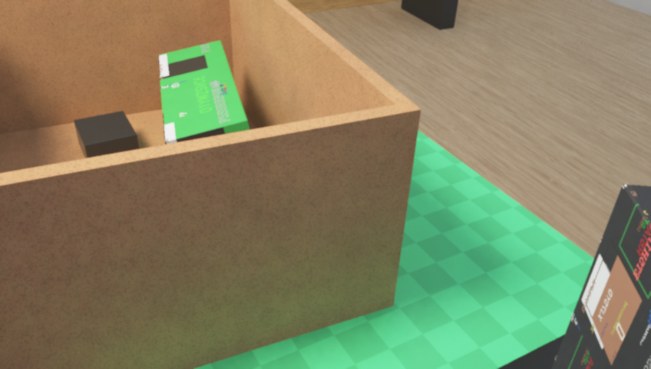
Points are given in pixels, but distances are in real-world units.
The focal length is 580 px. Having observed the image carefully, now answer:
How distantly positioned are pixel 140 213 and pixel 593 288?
227 millimetres

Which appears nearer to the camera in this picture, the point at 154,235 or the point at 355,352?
the point at 154,235

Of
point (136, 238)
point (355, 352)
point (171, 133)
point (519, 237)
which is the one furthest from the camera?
point (519, 237)

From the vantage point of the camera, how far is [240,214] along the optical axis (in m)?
0.346

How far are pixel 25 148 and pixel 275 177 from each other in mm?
405

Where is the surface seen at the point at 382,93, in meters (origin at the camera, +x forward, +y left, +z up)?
(0.378, -0.037, 0.059)

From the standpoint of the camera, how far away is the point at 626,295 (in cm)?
21.7

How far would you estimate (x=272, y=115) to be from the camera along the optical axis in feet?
2.000

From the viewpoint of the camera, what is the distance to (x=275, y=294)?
0.394 m

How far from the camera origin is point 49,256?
12.14 inches

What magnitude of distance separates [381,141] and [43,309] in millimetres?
217

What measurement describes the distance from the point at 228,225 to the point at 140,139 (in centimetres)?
34.3

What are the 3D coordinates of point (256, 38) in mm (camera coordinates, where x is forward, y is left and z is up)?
(605, 71, 151)

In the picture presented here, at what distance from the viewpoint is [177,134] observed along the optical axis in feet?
1.548

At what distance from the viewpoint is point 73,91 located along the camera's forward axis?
654mm

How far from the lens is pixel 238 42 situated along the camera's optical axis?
2.209ft

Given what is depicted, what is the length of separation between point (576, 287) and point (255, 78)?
0.382 m

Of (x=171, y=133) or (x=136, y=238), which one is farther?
(x=171, y=133)

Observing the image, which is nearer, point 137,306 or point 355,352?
point 137,306

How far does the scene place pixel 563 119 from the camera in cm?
253.3

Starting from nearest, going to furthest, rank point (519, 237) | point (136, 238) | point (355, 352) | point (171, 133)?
point (136, 238) → point (355, 352) → point (171, 133) → point (519, 237)

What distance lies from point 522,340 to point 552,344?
0.86 inches

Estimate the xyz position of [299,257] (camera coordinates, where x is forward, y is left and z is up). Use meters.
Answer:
(0.385, 0.017, -0.048)
